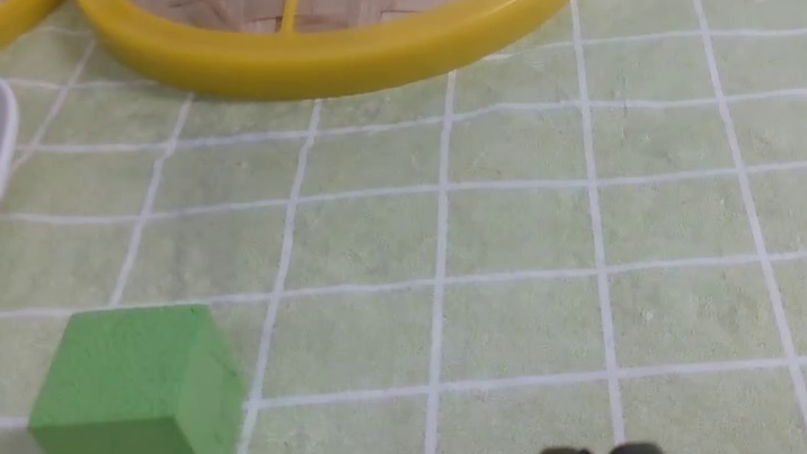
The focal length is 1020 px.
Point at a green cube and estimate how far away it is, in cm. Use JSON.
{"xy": [135, 416], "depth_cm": 23.0}
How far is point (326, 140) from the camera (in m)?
0.358
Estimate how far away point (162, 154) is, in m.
0.358
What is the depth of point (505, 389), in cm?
27.4
